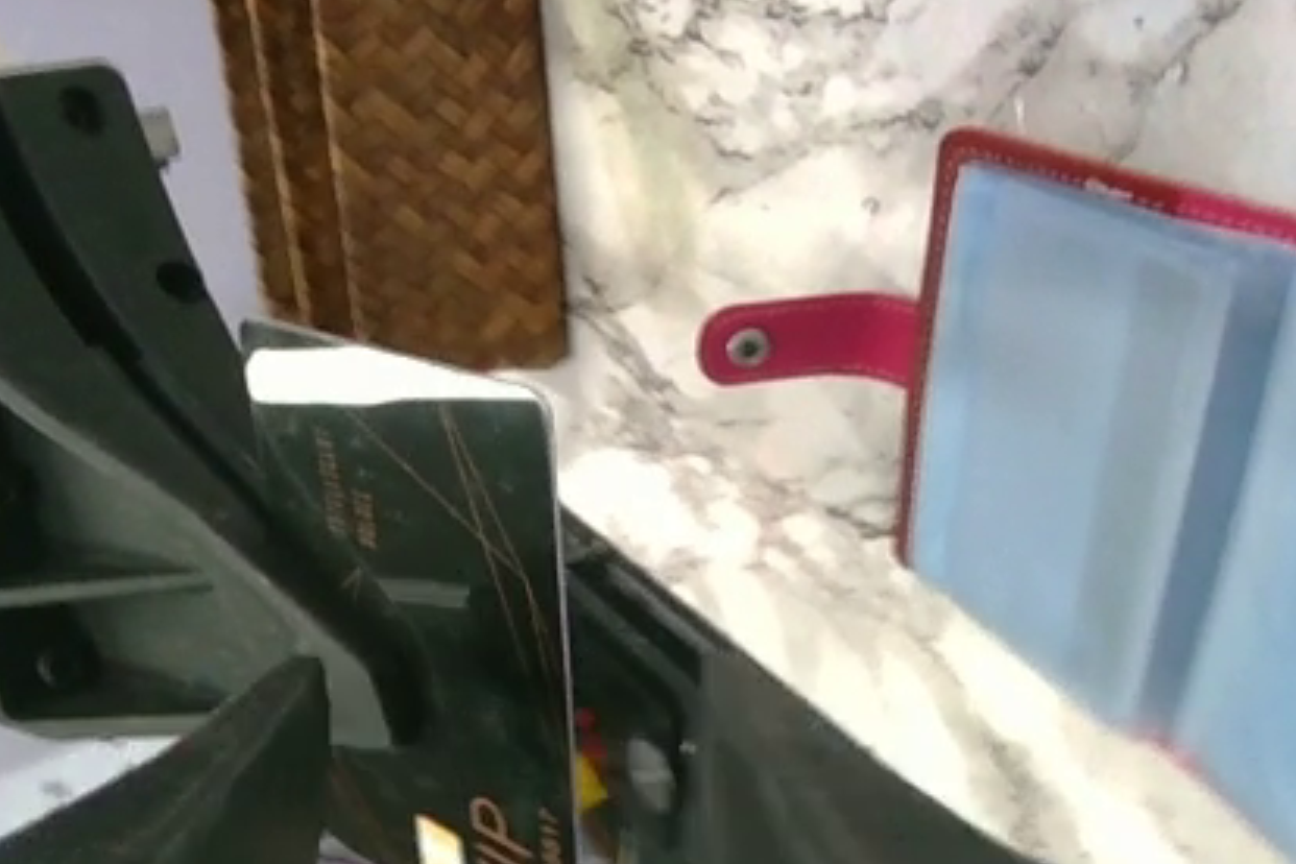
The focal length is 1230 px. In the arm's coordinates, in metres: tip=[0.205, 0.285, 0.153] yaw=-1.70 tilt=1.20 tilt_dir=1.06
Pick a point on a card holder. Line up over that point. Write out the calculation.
Card holder: pixel (1234, 458)
Spot straight below the gripper: (518, 675)
Offset right in the picture: about -0.008 m (as if seen from straight overhead; perspective puts the point's pixel right of the landing spot)
Offset up in the picture: about -0.001 m
Picture right, in the arm's axes = (cos(yaw), sin(yaw)) = (cos(-1.70), sin(-1.70)) = (-0.129, -0.992)
Picture up, in the arm's axes = (-sin(yaw), cos(yaw)) = (0.992, -0.129)
Move = offset right * picture right + offset up * picture up = -0.008 * (-0.129, -0.992) + (-0.001) * (0.992, -0.129) = (0.000, 0.008) m
Goal = tip + move = (0.205, 0.285) + (0.000, 0.008) = (0.205, 0.293) m
Distance to move = sqrt(0.000^2 + 0.008^2) = 0.008 m
Lined up before the move (within 0.02 m)? 0.008 < 0.02, so yes
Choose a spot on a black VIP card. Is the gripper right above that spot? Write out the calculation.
Black VIP card: pixel (421, 461)
Spot straight below the gripper: (518, 675)
Offset right in the picture: about -0.011 m
Offset up in the picture: about 0.026 m
Picture right, in the arm's axes = (cos(yaw), sin(yaw)) = (cos(-1.70), sin(-1.70)) = (-0.129, -0.992)
Picture up, in the arm's axes = (-sin(yaw), cos(yaw)) = (0.992, -0.129)
Move = offset right * picture right + offset up * picture up = -0.011 * (-0.129, -0.992) + 0.026 * (0.992, -0.129) = (0.027, 0.008) m
Goal = tip + move = (0.205, 0.285) + (0.027, 0.008) = (0.232, 0.293) m
Distance to move = sqrt(0.027^2 + 0.008^2) = 0.028 m
Lined up (within 0.02 m)? 0.028 >= 0.02, so no
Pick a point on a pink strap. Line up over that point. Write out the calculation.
Pink strap: pixel (840, 333)
Spot straight below the gripper: (518, 675)
Offset right in the picture: about -0.108 m (as if seen from straight overhead; perspective puts the point's pixel right of the landing spot)
Offset up in the picture: about -0.014 m (as if seen from straight overhead; perspective puts the point's pixel above the landing spot)
Picture right, in the arm's axes = (cos(yaw), sin(yaw)) = (cos(-1.70), sin(-1.70)) = (-0.129, -0.992)
Picture up, in the arm's axes = (-sin(yaw), cos(yaw)) = (0.992, -0.129)
Move = offset right * picture right + offset up * picture up = -0.108 * (-0.129, -0.992) + (-0.014) * (0.992, -0.129) = (0.000, 0.109) m
Goal = tip + move = (0.205, 0.285) + (0.000, 0.109) = (0.205, 0.394) m
Distance to move = sqrt(0.000^2 + 0.109^2) = 0.109 m
Lined up before the move (within 0.02 m)? 0.109 >= 0.02, so no
